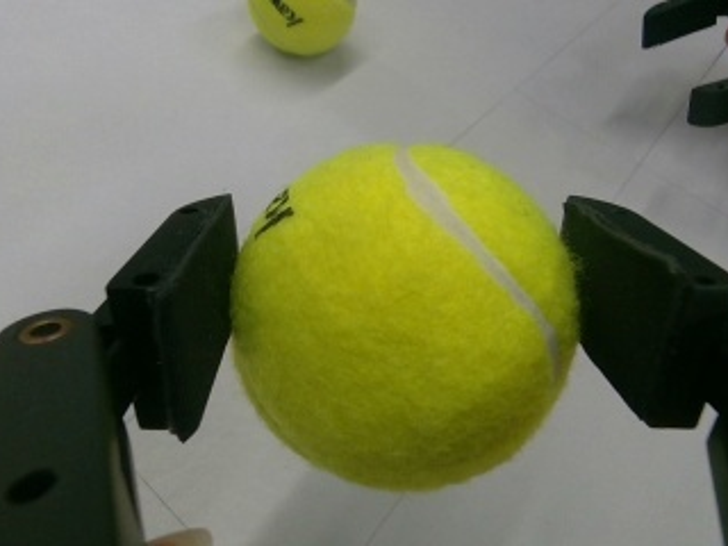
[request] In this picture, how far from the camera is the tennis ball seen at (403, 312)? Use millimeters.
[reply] 67
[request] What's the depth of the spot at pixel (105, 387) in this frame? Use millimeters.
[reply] 60
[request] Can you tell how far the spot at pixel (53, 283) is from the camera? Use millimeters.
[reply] 204
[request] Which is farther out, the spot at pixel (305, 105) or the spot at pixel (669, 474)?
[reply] spot at pixel (305, 105)
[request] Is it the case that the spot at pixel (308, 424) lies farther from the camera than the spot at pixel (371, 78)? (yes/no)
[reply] no
